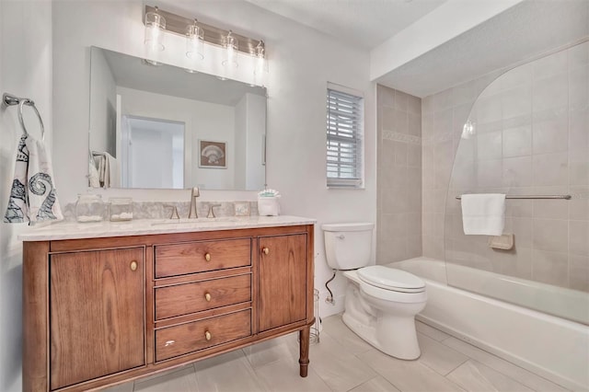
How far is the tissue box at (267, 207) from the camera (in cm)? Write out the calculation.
Edge pixels: (257, 207), (279, 207)
True size ≈ 15.4 cm
Apparent size = 279 - 257 = 22 px
Focal length ≈ 260 px
Distance = focal length · true size / apparent size = 260 · 15.4 / 22 = 182.0 cm
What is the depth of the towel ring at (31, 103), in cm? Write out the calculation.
Edge pixels: (10, 94), (42, 139)
True size ≈ 19.9 cm
Apparent size = √((42 - 10)² + (139 - 94)²) = 55 px
Distance = focal length · true size / apparent size = 260 · 19.9 / 55 = 94.1 cm
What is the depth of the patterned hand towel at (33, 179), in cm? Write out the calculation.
Edge pixels: (29, 135), (12, 223)
True size ≈ 32.6 cm
Apparent size = √((29 - 12)² + (223 - 135)²) = 90 px
Distance = focal length · true size / apparent size = 260 · 32.6 / 90 = 94.2 cm
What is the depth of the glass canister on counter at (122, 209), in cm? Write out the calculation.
Edge pixels: (108, 209), (133, 209)
True size ≈ 13.6 cm
Apparent size = 133 - 108 = 25 px
Distance = focal length · true size / apparent size = 260 · 13.6 / 25 = 141.4 cm
